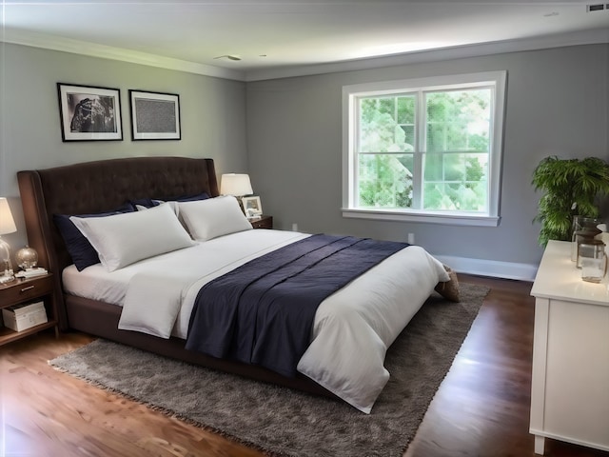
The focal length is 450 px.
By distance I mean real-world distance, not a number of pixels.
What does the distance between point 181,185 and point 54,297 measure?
5.89 ft

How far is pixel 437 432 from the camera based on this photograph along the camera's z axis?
232cm

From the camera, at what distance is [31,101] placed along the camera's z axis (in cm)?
364

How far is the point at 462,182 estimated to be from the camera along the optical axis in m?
4.95

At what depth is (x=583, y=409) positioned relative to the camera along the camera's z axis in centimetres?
207

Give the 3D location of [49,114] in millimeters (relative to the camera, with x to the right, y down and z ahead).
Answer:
(-2124, -949, 3785)

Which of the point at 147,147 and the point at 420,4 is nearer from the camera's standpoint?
the point at 420,4

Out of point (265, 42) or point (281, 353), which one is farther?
point (265, 42)

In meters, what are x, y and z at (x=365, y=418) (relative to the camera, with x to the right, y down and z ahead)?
(0.33, 1.01, 2.42)

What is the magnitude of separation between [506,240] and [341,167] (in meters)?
2.04

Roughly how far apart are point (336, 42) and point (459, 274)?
2.74 m

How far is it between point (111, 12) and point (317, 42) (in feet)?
5.88

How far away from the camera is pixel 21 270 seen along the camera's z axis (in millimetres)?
3516

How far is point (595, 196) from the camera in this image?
4145mm

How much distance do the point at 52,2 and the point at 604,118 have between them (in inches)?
177

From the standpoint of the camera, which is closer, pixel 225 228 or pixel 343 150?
pixel 225 228

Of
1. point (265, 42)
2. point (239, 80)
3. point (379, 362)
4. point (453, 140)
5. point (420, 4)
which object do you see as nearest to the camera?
point (379, 362)

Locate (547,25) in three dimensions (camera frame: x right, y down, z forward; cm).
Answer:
(201, -168, 374)

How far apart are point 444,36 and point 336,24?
1.16 m

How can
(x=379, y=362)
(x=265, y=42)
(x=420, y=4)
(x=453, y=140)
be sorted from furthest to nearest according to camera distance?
1. (x=453, y=140)
2. (x=265, y=42)
3. (x=420, y=4)
4. (x=379, y=362)

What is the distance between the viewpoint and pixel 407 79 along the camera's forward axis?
496 cm

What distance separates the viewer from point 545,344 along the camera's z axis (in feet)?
6.88

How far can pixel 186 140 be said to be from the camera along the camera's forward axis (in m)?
5.18
